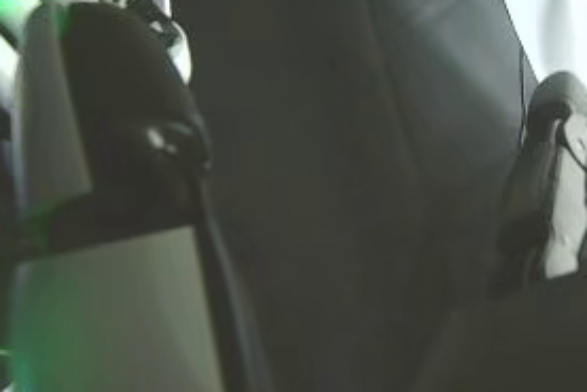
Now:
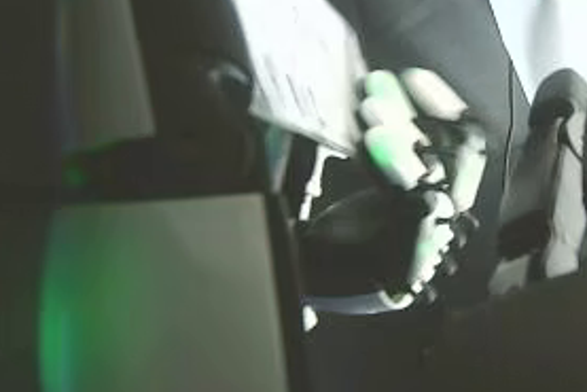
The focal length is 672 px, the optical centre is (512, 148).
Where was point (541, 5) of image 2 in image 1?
out of view
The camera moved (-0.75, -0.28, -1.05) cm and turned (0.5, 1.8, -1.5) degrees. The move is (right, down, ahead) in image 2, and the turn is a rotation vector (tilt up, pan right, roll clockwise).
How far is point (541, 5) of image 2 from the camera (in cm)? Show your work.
Same point in image 1: out of view, so can't triangulate
Depth by eye ≈ 73.6 cm
